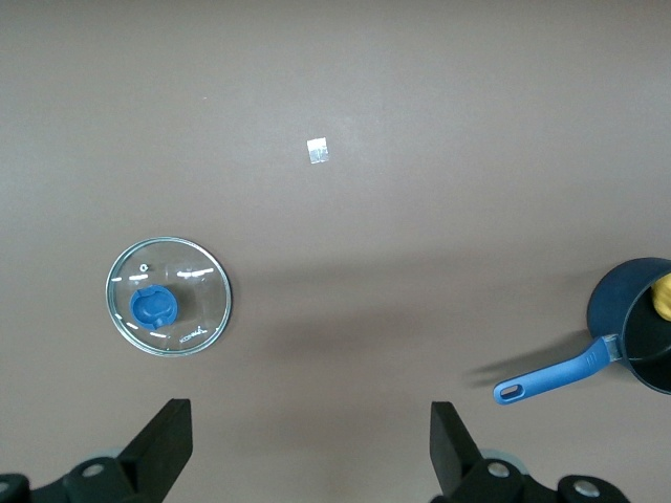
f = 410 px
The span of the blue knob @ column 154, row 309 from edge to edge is 6.1 cm.
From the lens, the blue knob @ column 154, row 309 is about 51.5 cm away.
